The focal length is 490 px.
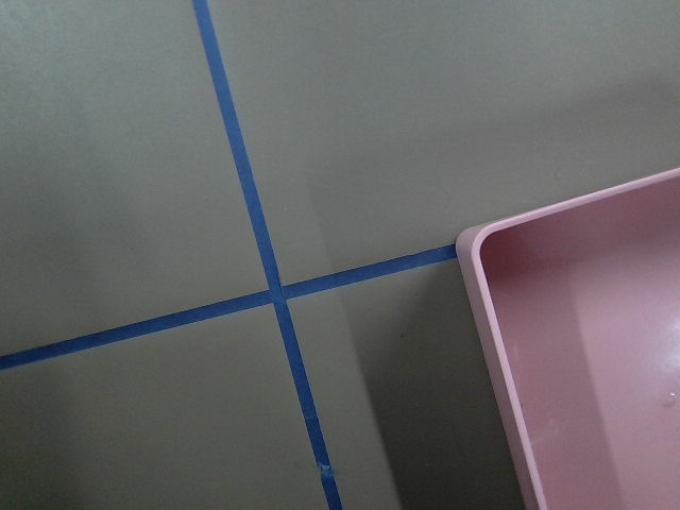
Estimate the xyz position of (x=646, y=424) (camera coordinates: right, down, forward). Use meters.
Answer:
(0.213, 0.116, 0.343)

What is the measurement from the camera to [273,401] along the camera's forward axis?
0.36 meters

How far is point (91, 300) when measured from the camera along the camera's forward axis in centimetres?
36.1

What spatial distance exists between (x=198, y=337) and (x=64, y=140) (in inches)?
6.66

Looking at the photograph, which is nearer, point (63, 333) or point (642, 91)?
point (642, 91)

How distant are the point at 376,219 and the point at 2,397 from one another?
1.023 feet

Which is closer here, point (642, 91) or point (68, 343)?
point (642, 91)

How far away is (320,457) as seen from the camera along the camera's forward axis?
1.192 feet

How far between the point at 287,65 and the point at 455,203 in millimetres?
149

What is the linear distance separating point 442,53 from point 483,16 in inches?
1.41

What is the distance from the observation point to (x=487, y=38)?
329 millimetres

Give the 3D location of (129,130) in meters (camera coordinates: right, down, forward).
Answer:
(-0.149, -0.090, 0.348)

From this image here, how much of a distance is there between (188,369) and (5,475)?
171mm

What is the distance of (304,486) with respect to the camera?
36.6 centimetres

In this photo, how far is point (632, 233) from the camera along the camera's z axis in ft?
1.09

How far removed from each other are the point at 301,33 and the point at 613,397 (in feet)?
1.08

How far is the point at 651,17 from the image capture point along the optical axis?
1.059 ft

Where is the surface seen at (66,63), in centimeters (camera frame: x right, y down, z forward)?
(-19.2, -13.7, 34.5)

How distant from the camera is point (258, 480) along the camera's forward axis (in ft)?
1.21

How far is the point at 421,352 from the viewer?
352 millimetres
